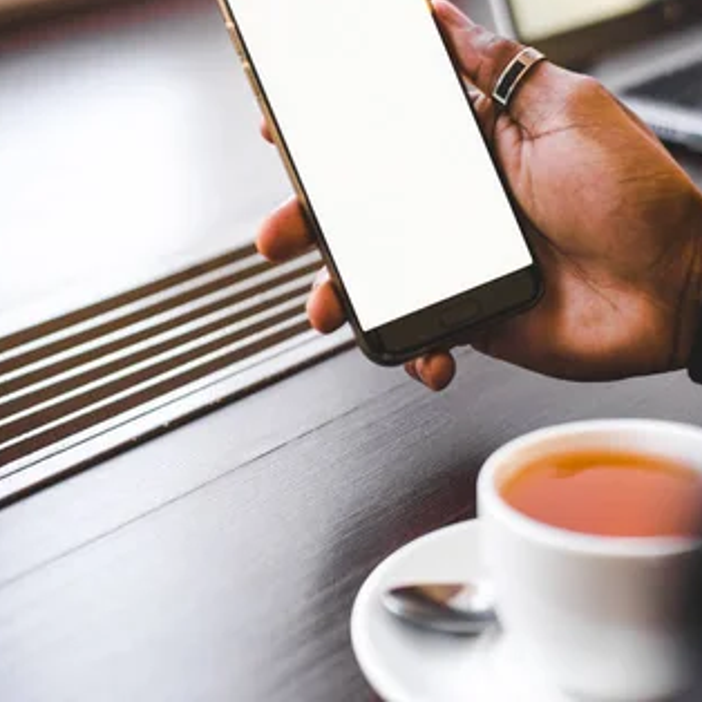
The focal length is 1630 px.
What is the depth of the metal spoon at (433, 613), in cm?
61.0
